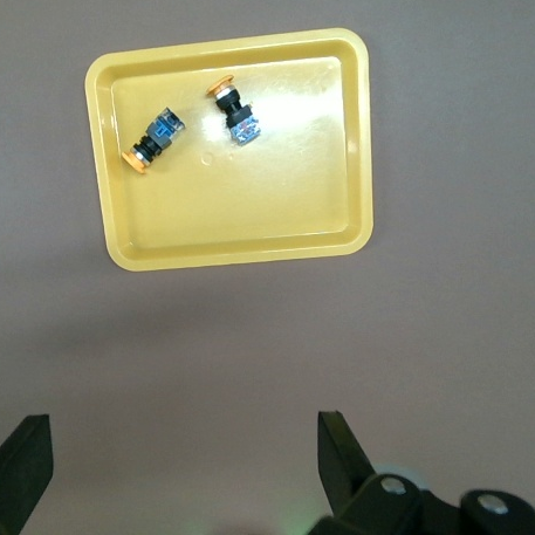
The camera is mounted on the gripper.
From this vantage point, how far off is the yellow tray near column 286, row 196?
a) 57.6 centimeters
b) 86.9 centimeters
a
Can you estimate how wide the yellow tray near column 286, row 196 actually is?
a) 33.1 centimeters
b) 65.7 centimeters
a
